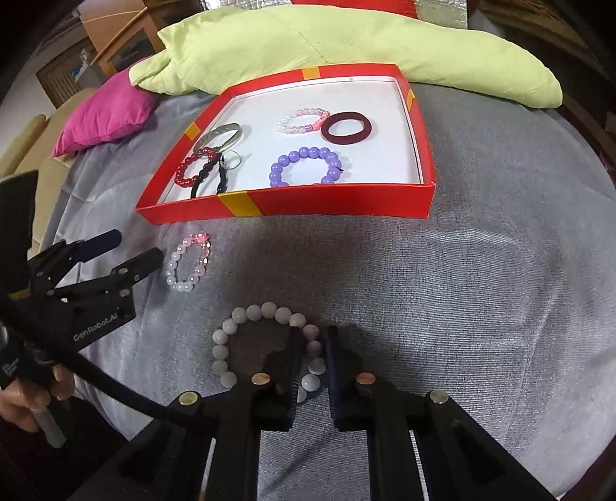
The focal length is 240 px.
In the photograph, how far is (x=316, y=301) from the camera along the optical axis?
135mm

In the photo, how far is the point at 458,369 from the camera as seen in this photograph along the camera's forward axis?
10.1 centimetres

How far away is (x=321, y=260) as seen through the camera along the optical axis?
5.72 inches

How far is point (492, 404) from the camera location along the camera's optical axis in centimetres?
8.7

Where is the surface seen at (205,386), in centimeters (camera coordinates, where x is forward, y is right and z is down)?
(12.8, -6.9, 7.3)

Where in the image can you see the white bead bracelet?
(265,343)

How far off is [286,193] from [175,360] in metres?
0.139

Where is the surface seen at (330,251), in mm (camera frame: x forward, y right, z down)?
(146, 12, -13)

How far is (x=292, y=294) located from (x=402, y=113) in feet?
0.712

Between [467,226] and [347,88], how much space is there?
246 mm

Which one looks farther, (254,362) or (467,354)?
(254,362)

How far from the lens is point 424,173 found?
0.139 metres

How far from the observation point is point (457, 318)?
0.367 ft

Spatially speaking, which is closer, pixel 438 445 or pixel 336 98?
pixel 438 445

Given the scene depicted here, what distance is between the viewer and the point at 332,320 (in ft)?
0.422

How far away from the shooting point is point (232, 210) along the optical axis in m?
0.170

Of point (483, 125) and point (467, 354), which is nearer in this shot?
point (467, 354)
